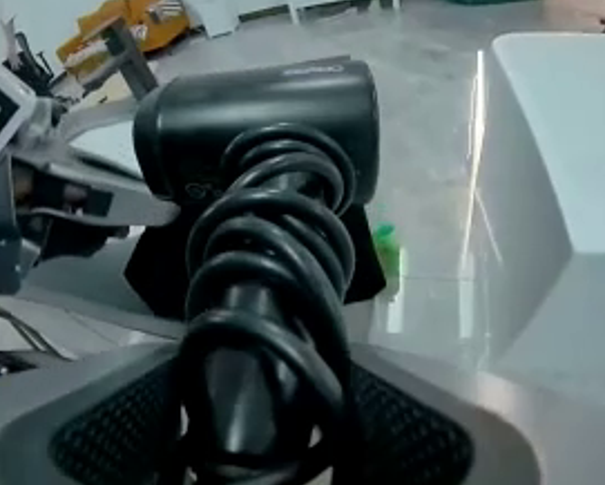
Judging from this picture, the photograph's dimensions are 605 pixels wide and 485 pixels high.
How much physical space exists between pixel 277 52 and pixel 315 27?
503 mm

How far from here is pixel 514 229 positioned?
2.532 feet

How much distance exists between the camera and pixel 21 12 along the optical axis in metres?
3.099

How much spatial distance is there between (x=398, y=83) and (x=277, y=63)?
3.272 feet

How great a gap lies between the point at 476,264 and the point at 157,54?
3787 millimetres

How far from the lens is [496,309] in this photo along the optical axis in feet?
3.129

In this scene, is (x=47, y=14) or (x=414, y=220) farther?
(x=47, y=14)

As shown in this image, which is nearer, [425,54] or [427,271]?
[427,271]

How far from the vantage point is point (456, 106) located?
156.9 cm

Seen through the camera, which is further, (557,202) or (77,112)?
(77,112)

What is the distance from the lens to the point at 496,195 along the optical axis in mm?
946

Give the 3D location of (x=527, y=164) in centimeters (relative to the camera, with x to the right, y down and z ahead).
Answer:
(47.2, -14.5, 62.8)

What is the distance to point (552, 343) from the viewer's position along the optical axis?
621mm

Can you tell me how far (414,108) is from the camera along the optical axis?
162.9 cm

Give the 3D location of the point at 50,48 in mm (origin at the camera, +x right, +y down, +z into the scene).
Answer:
(-3724, -2771, 3589)

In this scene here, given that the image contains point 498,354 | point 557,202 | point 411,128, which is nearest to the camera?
point 557,202

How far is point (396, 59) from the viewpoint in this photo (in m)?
1.966

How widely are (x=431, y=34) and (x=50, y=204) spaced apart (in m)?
2.635

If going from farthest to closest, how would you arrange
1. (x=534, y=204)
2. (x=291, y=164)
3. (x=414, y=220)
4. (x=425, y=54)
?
(x=425, y=54) → (x=414, y=220) → (x=534, y=204) → (x=291, y=164)

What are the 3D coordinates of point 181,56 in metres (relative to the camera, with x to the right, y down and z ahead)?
(-1.214, -1.870, 2.927)

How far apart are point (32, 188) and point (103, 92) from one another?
199.9 cm

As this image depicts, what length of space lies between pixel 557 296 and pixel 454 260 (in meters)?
0.612

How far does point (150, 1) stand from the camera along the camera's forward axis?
9.387ft
